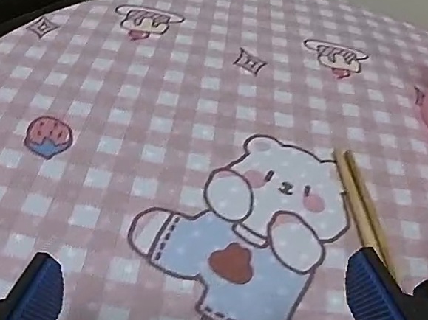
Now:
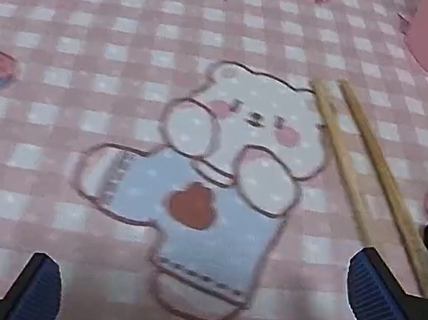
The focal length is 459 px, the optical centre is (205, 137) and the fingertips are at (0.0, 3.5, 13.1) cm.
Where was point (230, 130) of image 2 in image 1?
[263, 197]
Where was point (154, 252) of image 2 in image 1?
[199, 302]
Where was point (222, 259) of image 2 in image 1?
[258, 309]
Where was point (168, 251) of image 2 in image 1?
[211, 302]
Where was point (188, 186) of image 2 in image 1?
[228, 246]
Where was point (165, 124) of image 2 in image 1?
[207, 191]
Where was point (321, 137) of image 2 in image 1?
[343, 204]
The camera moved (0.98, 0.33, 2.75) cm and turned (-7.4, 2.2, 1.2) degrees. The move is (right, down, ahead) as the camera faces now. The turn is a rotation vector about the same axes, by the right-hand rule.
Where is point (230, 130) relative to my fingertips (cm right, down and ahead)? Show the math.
Match in image 1: (263, 197)
Lens distortion: too large to triangulate
Depth ≈ 20.5 cm
Right of the camera = (x − centre x) × depth / focal length = (230 − 205) × 20.5 / 459 = 1.1 cm
Down from the camera = (y − centre y) × depth / focal length = (130 − 137) × 20.5 / 459 = -0.3 cm
Offset = (right, down, depth) − fingertips = (1.1, -0.3, 20.5) − (0.0, 3.5, 13.1) = (1.1, -3.8, 7.4) cm
If I closed now, would that point be between the fingertips? no
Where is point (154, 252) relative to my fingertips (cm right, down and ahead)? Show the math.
Match in image 1: (199, 302)
Lens distortion: small
Without the rotation = (199, 302) rotated by (7.4, -2.2, -1.2) degrees = (185, 238)
Disparity in x = 185 − 154 = 31 px
Pixels from centre = 185 − 205 = -20 px
Depth = (focal length × move right − pixels from centre × move ahead) / disparity = (459 × 0.98 − (-20) × 2.75) / 31 = (449.82 − (-55)) / 31 = 504.82 / 31 = 16.3 cm
Right of the camera = (x − centre x) × depth / focal length = (154 − 205) × 16.3 / 459 = -1.8 cm
Down from the camera = (y − centre y) × depth / focal length = (252 − 137) × 16.3 / 459 = 4.1 cm
Offset = (right, down, depth) − fingertips = (-1.8, 4.1, 16.3) − (0.0, 3.5, 13.1) = (-1.8, 0.6, 3.2) cm
If I closed now, would that point be between the fingertips? no
